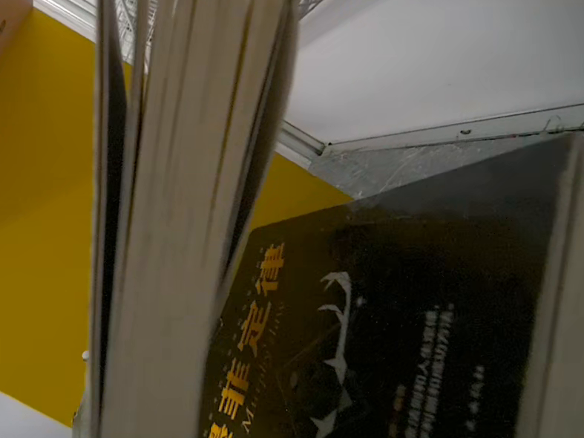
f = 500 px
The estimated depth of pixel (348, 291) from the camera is 206 millimetres.
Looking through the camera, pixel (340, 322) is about 204 millimetres away.
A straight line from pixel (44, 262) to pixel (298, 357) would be 154 millimetres long.
